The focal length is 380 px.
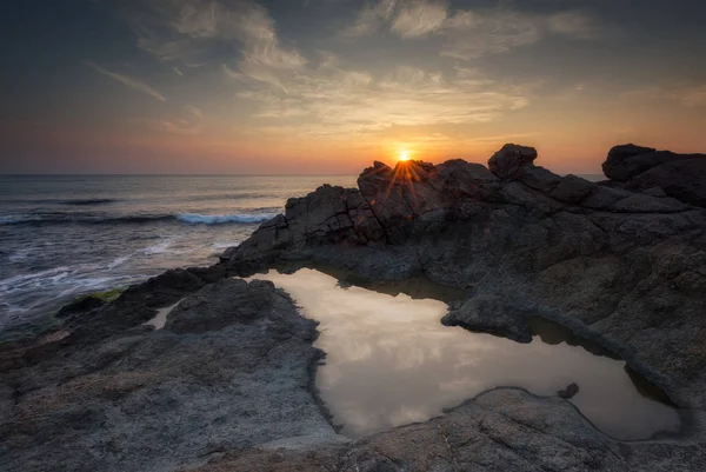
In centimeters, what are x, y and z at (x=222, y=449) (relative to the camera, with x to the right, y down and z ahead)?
(-272, 445, 786)

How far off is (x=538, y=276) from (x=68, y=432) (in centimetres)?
1708

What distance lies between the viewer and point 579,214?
709 inches

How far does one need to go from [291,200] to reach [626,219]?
20.7m

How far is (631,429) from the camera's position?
880 cm

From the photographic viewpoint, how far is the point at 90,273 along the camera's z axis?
26.5m

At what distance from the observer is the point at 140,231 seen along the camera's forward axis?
4772 centimetres

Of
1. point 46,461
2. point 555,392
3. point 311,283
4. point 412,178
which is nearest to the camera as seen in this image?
point 46,461

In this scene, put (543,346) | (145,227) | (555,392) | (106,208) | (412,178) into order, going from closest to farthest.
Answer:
(555,392), (543,346), (412,178), (145,227), (106,208)

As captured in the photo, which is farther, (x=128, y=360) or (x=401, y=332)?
(x=401, y=332)

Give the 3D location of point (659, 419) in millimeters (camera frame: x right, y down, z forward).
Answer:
(7463, 4469, 9164)

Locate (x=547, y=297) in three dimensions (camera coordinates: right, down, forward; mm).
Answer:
(8113, 2549, 15680)

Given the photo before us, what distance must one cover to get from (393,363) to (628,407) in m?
6.16

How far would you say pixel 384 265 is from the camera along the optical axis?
21.2 m

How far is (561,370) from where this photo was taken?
1131cm

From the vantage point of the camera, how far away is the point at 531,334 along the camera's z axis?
44.3 feet

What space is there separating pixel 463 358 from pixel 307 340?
516cm

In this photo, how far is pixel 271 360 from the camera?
11.6 metres

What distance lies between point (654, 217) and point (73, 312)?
2648 cm

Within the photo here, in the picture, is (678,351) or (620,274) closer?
(678,351)

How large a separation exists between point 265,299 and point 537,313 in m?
11.1

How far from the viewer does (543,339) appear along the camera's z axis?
13211mm

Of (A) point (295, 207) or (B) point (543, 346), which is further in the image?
(A) point (295, 207)
